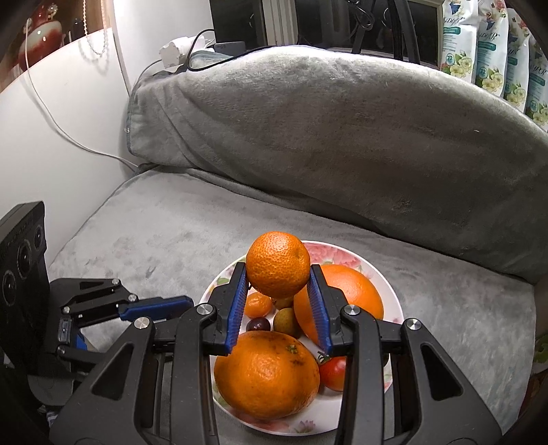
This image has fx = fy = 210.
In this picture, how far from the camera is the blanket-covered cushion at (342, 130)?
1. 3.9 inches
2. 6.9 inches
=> 2.
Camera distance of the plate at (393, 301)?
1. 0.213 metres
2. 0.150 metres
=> 2.
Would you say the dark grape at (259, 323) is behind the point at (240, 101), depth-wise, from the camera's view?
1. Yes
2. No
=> 2.
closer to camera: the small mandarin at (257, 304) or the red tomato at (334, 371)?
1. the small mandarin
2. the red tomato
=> 2.
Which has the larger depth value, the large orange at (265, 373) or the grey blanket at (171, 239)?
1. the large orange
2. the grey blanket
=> 2.
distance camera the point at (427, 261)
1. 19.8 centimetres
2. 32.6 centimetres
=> 1.
